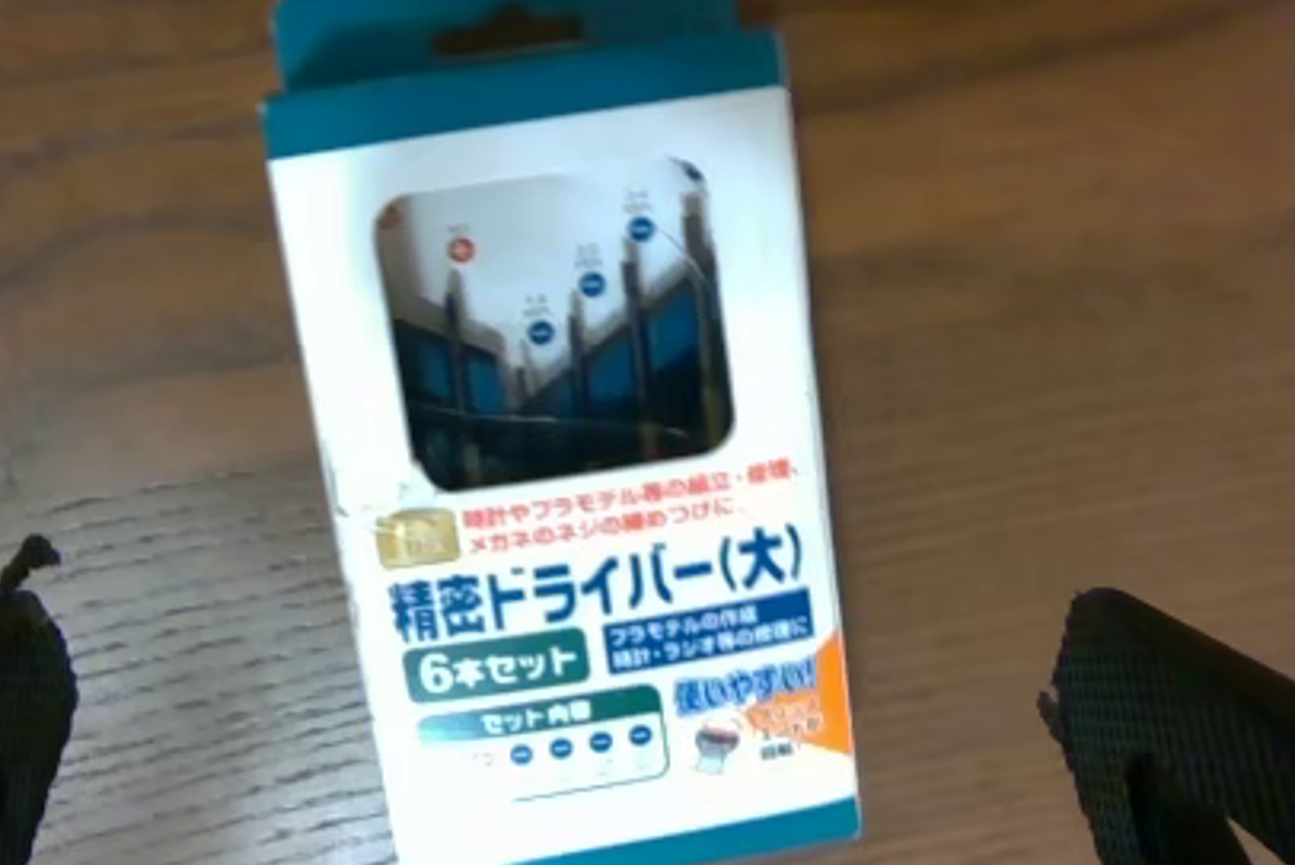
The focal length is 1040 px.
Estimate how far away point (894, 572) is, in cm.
18.4
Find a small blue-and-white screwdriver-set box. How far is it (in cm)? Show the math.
Position in the image: (531, 132)
Opposite edges: (323, 451), (813, 387)
Apparent span = √((813 − 323)² + (451 − 387)²) = 494 px
Real span ≈ 7.4 cm
Depth = focal length × real span ÷ apparent span = 1040 × 7.4 ÷ 494 = 15.6 cm
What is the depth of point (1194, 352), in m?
0.183
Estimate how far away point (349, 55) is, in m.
0.165
